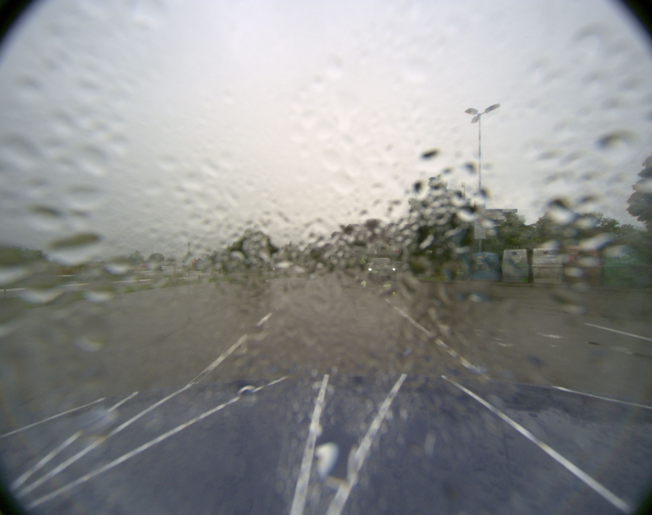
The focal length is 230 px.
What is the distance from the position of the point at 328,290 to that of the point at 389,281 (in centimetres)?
590

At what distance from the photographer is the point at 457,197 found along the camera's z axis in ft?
53.9

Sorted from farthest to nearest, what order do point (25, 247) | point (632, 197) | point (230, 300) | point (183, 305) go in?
point (25, 247), point (632, 197), point (230, 300), point (183, 305)

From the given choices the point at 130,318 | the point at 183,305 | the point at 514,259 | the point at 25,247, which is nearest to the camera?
the point at 130,318

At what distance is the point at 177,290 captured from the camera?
12.8 metres

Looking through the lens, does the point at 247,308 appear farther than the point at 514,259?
No

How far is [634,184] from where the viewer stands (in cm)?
1158

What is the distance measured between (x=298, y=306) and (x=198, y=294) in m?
6.01

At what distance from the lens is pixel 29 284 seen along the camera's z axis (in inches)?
842

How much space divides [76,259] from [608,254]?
72264 millimetres

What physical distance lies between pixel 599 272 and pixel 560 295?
6.11 ft

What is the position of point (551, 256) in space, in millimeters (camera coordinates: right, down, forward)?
(10359, -181, 10585)

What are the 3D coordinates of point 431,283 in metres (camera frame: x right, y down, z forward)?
(6.24, 1.41, 13.77)

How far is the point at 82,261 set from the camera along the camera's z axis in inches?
1842

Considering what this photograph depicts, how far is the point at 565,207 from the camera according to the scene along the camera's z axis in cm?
4230

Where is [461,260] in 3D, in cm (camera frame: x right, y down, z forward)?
(2677, 15, 4573)

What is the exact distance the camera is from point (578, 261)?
32.3ft

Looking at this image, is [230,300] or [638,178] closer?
[230,300]

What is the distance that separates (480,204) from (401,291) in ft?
26.1

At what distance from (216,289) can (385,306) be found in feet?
31.7

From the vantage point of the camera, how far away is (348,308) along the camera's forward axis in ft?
25.3

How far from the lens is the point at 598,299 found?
792cm
